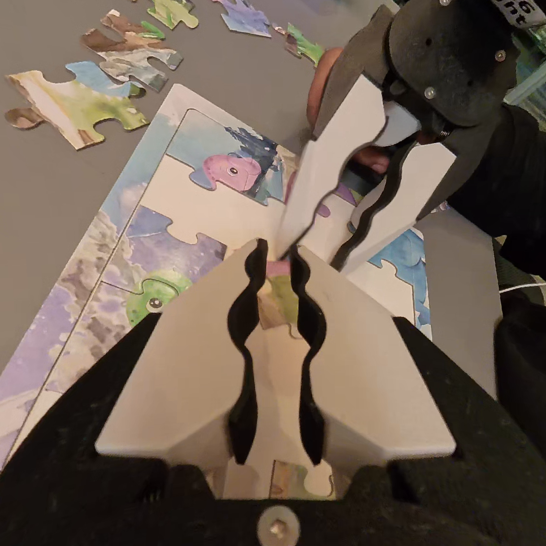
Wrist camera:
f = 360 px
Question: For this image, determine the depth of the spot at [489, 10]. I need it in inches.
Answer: around 7.1 inches

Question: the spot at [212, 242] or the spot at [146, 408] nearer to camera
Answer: the spot at [146, 408]

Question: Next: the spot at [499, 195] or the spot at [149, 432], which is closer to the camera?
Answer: the spot at [149, 432]

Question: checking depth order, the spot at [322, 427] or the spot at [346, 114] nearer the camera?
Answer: the spot at [322, 427]

